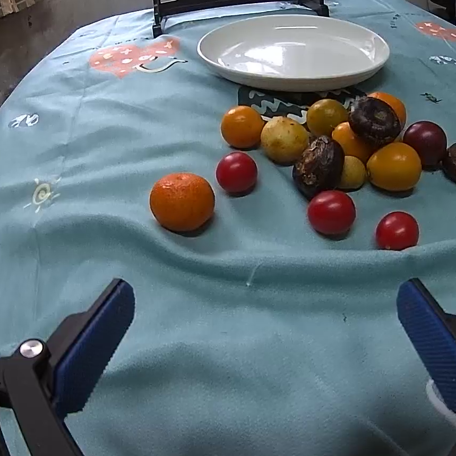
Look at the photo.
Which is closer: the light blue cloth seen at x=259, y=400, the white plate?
The light blue cloth.
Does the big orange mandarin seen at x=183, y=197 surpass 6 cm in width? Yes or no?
No.
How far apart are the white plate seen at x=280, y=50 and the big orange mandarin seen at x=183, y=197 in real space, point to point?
32.2 cm.
